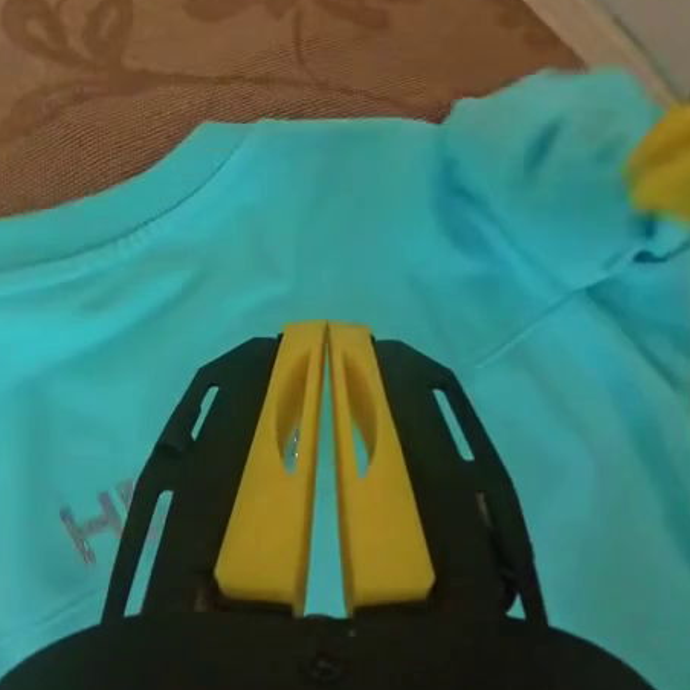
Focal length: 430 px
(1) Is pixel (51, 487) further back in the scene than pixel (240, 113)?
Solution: No.
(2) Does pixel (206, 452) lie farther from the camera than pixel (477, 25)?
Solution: No.
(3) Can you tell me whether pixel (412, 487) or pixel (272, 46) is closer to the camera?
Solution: Pixel (412, 487).
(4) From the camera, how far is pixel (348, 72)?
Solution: Around 26.8 cm.
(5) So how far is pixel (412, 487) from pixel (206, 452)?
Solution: Around 4.1 cm.
